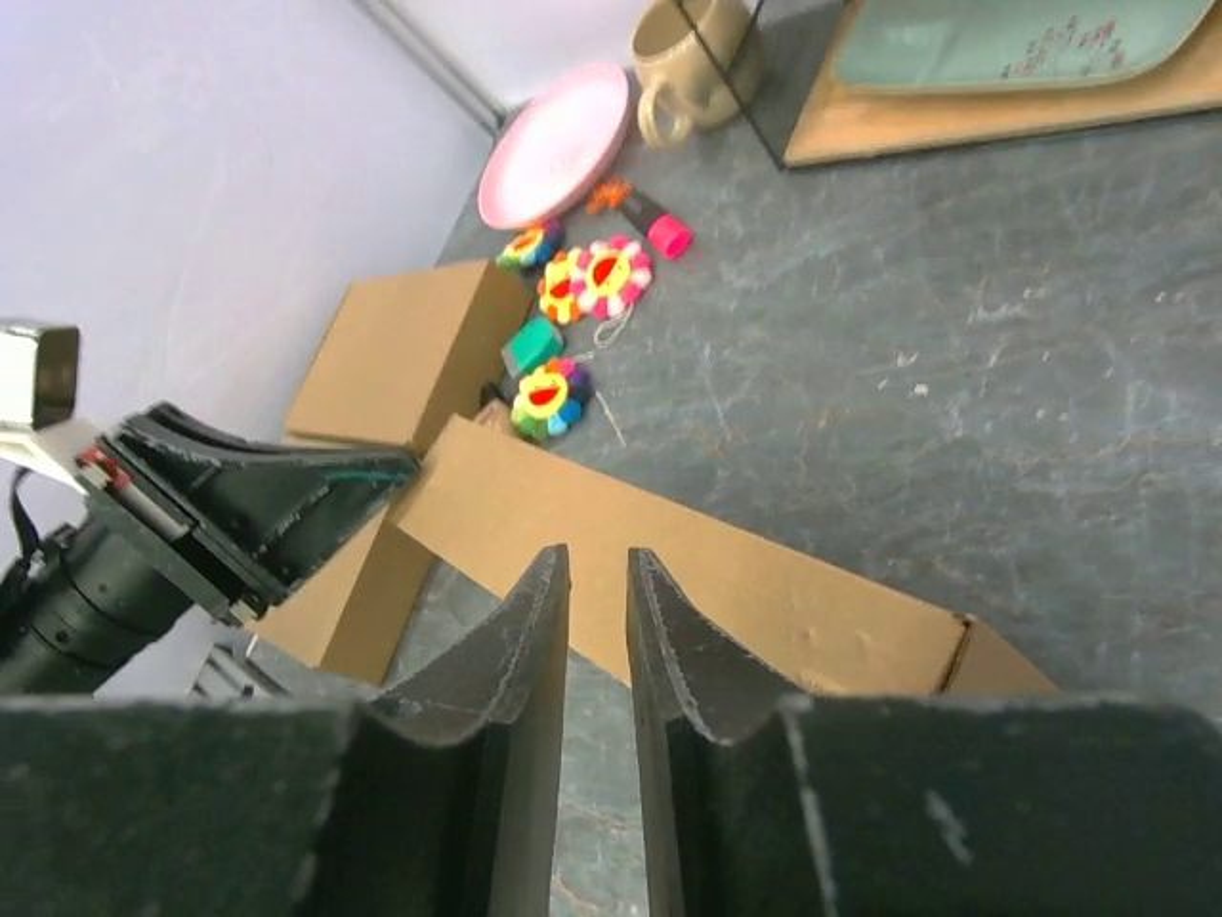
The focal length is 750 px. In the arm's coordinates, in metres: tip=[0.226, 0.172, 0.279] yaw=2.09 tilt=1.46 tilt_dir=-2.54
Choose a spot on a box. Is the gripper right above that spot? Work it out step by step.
Box: pixel (833, 629)
Where the gripper would land: (971, 763)
Error right in the image ~ 0.016 m, ignoring height (the point only appears left of the landing spot because of the viewpoint)
Error up in the image ~ 0.006 m
Image right, in the arm's axes = (cos(yaw), sin(yaw)) = (cos(2.09), sin(2.09)) = (-0.496, 0.868)
Image up, in the arm's axes = (-sin(yaw), cos(yaw)) = (-0.868, -0.496)
Move = error right * image right + error up * image up = 0.016 * (-0.496, 0.868) + 0.006 * (-0.868, -0.496) = (-0.013, 0.011) m
New position = tip + move = (0.226, 0.172) + (-0.013, 0.011) = (0.213, 0.183) m
Distance to move = sqrt((-0.013)**2 + 0.011**2) = 0.017 m
Lined up (within 0.02 m)? 0.017 < 0.02, so yes
